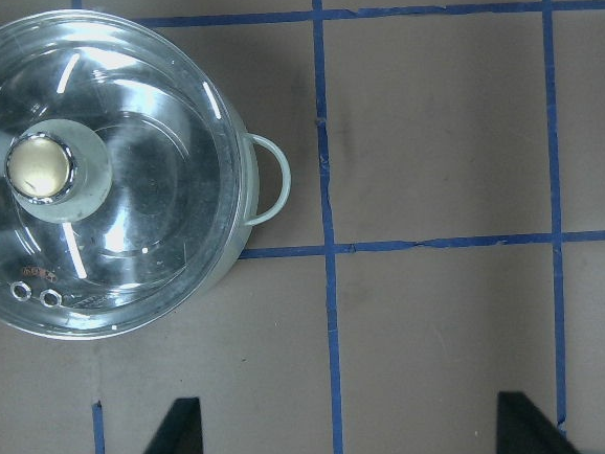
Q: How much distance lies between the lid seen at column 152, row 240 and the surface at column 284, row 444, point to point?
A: Straight line: 25.1 cm.
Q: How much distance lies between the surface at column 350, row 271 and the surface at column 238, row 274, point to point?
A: Straight line: 11.5 cm.
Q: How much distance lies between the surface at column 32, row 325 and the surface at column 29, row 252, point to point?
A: Straight line: 7.7 cm.
